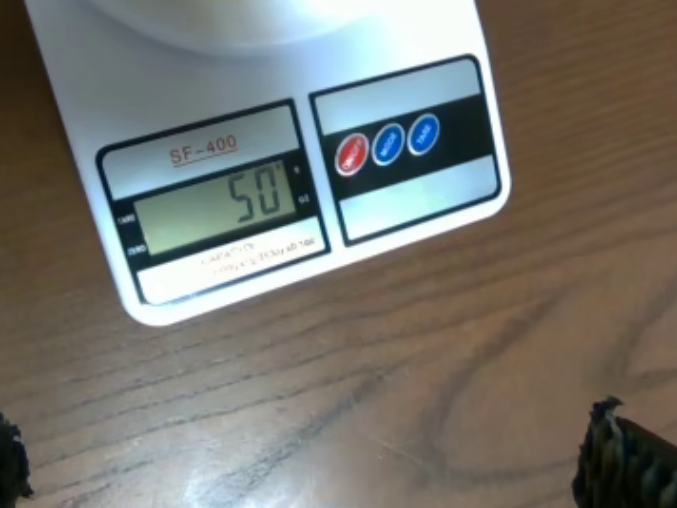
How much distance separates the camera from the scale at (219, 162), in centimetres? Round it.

20cm

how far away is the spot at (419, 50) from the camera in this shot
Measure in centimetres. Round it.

22cm

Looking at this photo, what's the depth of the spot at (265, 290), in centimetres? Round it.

22cm

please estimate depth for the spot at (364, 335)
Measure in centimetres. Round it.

24cm

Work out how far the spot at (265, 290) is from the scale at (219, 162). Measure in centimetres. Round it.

5cm

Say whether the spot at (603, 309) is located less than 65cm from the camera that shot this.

yes

